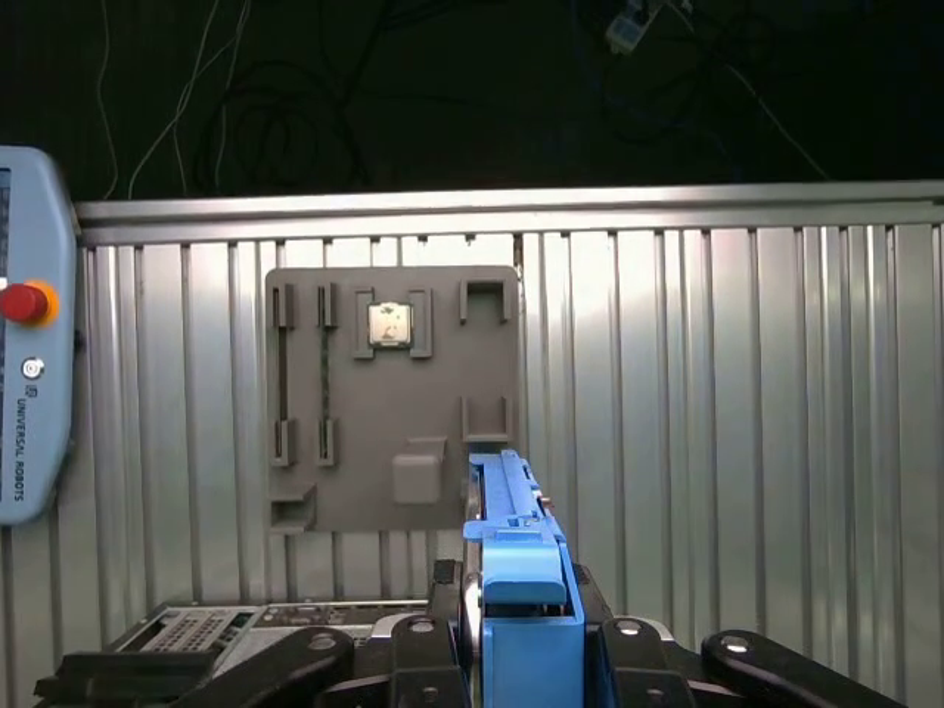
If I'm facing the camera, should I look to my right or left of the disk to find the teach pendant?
right
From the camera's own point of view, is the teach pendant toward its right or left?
left
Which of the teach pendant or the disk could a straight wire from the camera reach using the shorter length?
the disk
